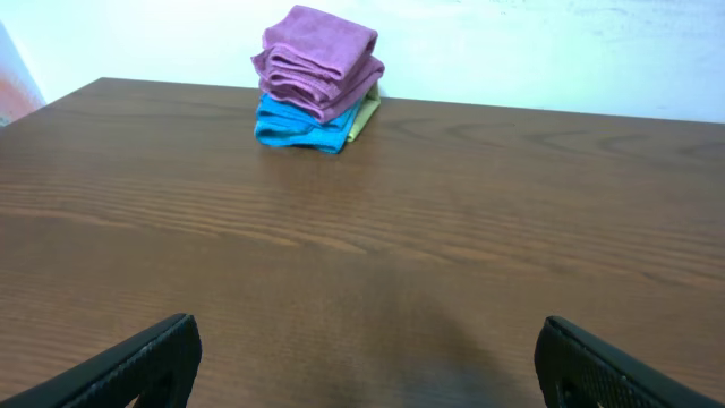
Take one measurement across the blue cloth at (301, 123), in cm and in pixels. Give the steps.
True size: about 11.5 cm
Endpoints: (258, 121), (350, 127)
Apparent size = sqrt((350 - 258)^2 + (127 - 121)^2) = 92 px
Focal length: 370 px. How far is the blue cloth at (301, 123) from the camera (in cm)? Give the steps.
Depth = focal length * true size / apparent size = 370 * 11.5 / 92 = 46.2 cm
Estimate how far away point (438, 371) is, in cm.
24.7
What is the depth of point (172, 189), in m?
0.396
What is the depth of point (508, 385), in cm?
24.0
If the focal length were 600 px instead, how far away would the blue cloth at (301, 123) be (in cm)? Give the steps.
Depth = focal length * true size / apparent size = 600 * 11.5 / 92 = 75.0 cm
